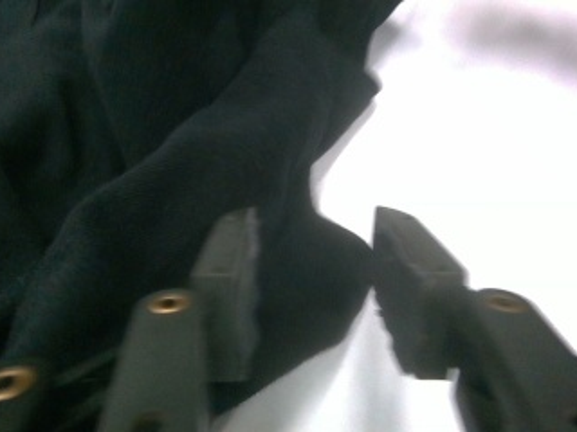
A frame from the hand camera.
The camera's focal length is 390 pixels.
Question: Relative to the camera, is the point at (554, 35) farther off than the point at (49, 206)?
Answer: Yes.

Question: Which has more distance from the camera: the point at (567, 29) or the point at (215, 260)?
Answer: The point at (567, 29).

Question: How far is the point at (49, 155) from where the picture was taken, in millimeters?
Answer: 132 mm.

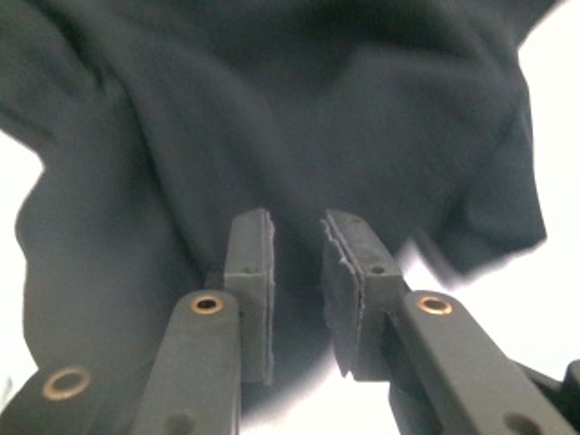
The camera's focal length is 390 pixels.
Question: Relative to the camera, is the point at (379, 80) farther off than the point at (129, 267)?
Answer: Yes.

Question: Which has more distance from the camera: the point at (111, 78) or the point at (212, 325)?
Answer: The point at (111, 78).

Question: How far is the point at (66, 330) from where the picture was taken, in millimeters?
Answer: 123 mm.

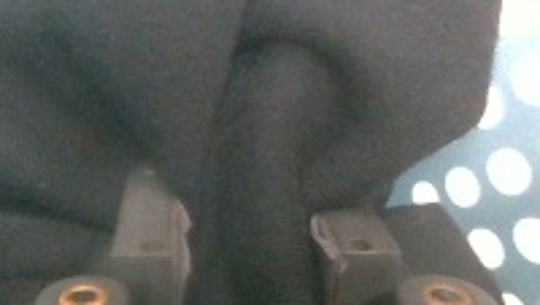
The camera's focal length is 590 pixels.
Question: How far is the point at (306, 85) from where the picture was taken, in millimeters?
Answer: 90 mm.

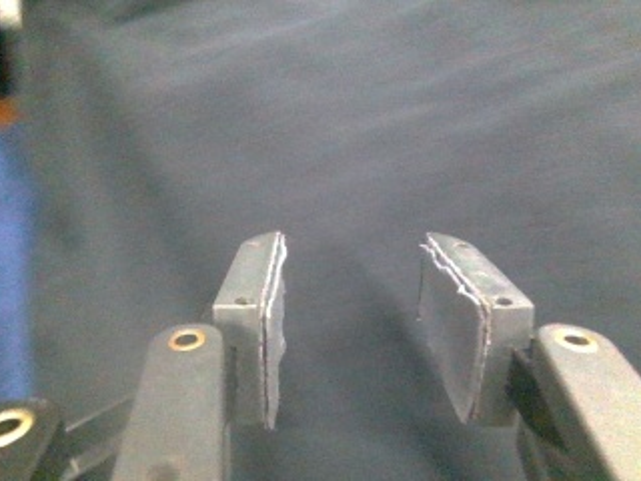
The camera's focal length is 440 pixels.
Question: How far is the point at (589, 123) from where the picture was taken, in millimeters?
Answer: 202 mm.

